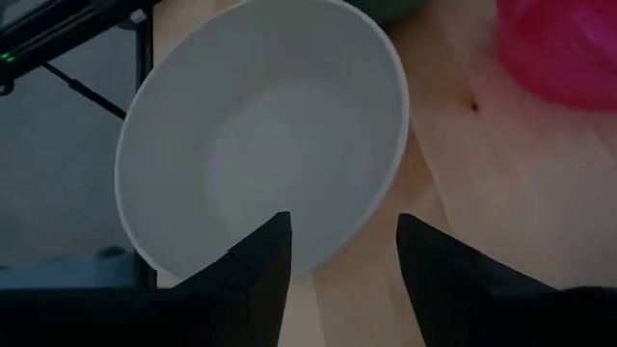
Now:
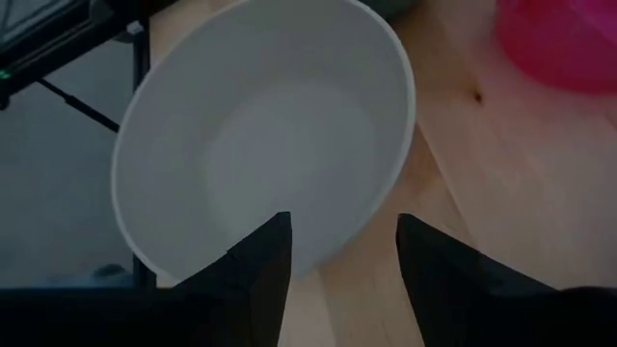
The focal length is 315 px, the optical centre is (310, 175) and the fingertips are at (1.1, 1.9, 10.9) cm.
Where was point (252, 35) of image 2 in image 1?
[254, 36]
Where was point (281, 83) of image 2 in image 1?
[282, 82]
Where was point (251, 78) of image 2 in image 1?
[252, 77]
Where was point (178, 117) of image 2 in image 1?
[180, 113]
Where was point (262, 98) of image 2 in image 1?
[263, 97]
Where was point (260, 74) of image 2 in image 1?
[262, 73]
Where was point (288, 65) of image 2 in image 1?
[289, 65]
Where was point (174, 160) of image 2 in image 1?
[176, 155]
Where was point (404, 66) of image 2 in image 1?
[397, 72]
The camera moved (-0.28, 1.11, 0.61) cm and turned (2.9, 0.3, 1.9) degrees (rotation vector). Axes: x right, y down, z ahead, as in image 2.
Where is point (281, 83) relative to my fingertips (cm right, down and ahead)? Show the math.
In image 1: (282, 82)
Lens distortion: small
Without the rotation = (282, 82) rotated by (-2.9, -0.3, -1.9) degrees = (278, 100)
Disparity in y = 100 - 83 = 17 px
Pixels from centre = 100 - 175 = -75 px
Depth = (focal length × move down - pixels from centre × move ahead) / disparity = (315 × 1.11 - (-75) × 0.61) / 17 = (349.65 - (-45.75)) / 17 = 395.4 / 17 = 23.3 cm
Right of the camera = (x - centre x) × depth / focal length = (281 - 310) × 23.3 / 315 = -2.1 cm
Down from the camera = (y - centre y) × depth / focal length = (83 - 175) × 23.3 / 315 = -6.8 cm
Offset = (right, down, depth) - fingertips = (-2.1, -6.8, 23.3) - (1.1, 1.9, 10.9) = (-3.2, -8.7, 12.4) cm
Would closing now pinch that exact spot? no
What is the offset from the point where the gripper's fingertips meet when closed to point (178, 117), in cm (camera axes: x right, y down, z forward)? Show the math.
In image 1: (180, 113)
Lens distortion: small
Without the rotation = (180, 113) rotated by (-2.9, -0.3, -1.9) degrees = (177, 134)
Disparity in y = 134 - 117 = 17 px
Pixels from centre = 134 - 175 = -41 px
Depth = (focal length × move down - pixels from centre × move ahead) / disparity = (315 × 1.11 - (-41) × 0.61) / 17 = (349.65 - (-25.01)) / 17 = 374.66 / 17 = 22.0 cm
Right of the camera = (x - centre x) × depth / focal length = (178 - 310) × 22.0 / 315 = -9.2 cm
Down from the camera = (y - centre y) × depth / focal length = (117 - 175) × 22.0 / 315 = -4.1 cm
Offset = (right, down, depth) - fingertips = (-9.2, -4.1, 22.0) - (1.1, 1.9, 10.9) = (-10.3, -6.0, 11.1) cm
Would closing now pinch that exact spot? no
